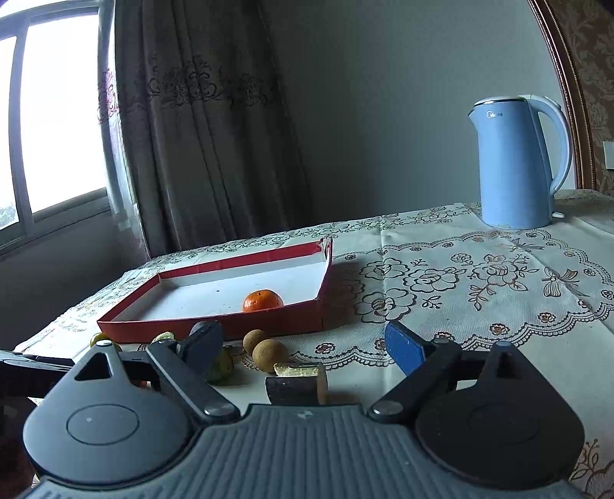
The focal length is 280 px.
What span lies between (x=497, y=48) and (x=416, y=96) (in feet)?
1.33

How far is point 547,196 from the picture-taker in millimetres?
351

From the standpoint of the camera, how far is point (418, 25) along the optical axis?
80.3cm

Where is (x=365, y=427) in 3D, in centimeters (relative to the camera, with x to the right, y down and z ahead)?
(1.3, 3.5, 5.1)

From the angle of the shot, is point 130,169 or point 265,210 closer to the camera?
point 130,169

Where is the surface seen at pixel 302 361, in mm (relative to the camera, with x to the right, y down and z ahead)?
(-1, 90, 234)

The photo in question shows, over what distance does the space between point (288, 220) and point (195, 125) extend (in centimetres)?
63.5

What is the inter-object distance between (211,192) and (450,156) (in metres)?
0.92

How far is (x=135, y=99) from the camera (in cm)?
75.0

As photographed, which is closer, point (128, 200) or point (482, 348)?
point (482, 348)

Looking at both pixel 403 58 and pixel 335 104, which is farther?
pixel 335 104

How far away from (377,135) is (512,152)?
830 millimetres

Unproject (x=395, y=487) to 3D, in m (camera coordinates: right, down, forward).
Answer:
(0.015, 0.038, 0.034)

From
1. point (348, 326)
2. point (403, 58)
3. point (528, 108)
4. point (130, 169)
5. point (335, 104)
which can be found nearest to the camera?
point (348, 326)

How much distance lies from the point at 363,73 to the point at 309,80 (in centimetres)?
28.7

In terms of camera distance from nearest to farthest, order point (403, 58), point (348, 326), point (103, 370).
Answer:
point (103, 370) < point (348, 326) < point (403, 58)

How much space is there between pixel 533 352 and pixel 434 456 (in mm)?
197

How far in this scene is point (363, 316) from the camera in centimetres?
27.7

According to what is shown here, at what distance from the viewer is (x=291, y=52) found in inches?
46.80

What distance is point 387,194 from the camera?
118.6 cm

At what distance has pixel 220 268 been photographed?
46.5 centimetres

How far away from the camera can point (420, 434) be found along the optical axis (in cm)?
4.5

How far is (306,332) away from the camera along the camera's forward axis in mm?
273
